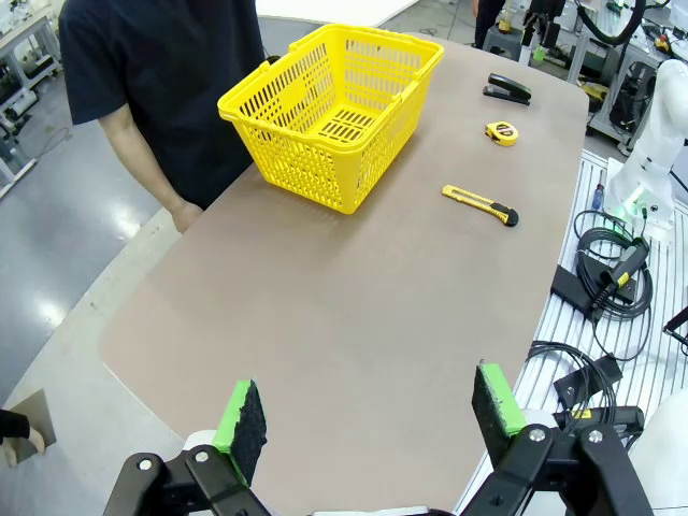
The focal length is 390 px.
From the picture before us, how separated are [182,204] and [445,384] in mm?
687

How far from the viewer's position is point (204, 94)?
0.699m

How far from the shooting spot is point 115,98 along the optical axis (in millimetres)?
601

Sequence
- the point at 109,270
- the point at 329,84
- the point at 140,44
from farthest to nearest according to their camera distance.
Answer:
the point at 109,270 → the point at 329,84 → the point at 140,44

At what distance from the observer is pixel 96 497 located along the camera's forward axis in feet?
3.615

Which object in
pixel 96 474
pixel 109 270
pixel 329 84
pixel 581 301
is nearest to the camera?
pixel 581 301

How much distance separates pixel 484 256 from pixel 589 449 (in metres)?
0.553

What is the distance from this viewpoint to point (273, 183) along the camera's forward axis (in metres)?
0.686

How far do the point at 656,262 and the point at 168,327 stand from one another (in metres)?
1.054

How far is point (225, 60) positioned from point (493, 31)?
7.563 ft

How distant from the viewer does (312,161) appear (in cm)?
55.0

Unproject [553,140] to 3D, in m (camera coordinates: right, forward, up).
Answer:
(0.470, 0.752, 0.268)

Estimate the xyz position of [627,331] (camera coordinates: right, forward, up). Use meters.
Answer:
(0.591, 0.646, -0.147)

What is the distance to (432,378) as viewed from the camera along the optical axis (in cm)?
50.3

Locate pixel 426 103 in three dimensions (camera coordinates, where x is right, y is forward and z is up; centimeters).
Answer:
(19.1, 82.4, 35.7)

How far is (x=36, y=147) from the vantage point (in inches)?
97.97

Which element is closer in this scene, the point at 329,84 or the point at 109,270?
the point at 329,84

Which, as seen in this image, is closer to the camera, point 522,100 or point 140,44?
point 140,44

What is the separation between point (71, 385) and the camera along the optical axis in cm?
136.1

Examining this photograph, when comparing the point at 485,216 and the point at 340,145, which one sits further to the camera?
the point at 485,216

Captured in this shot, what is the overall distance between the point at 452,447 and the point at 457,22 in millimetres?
3568

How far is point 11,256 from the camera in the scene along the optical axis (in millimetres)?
1850

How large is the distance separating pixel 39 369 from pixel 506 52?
332.6 cm
